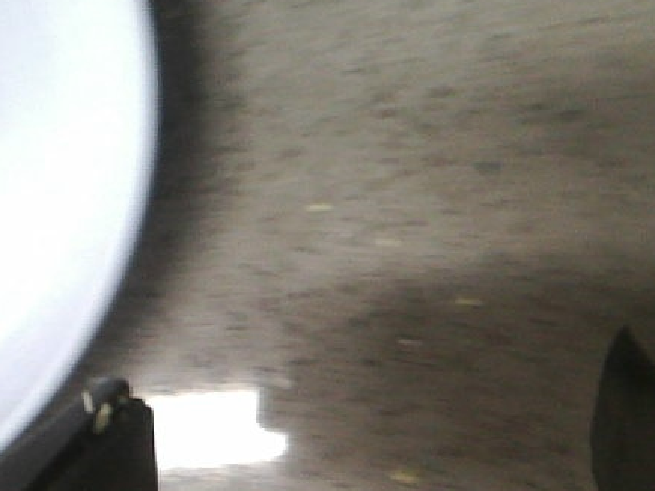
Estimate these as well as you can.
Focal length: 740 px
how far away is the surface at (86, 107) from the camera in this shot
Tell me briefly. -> Looks like 205 mm.
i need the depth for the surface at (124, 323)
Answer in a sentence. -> That's 207 mm.
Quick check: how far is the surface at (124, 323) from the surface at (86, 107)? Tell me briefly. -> Somewhere around 60 mm.
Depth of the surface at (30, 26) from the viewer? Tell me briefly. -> About 215 mm.
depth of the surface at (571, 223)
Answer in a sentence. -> The depth is 194 mm.
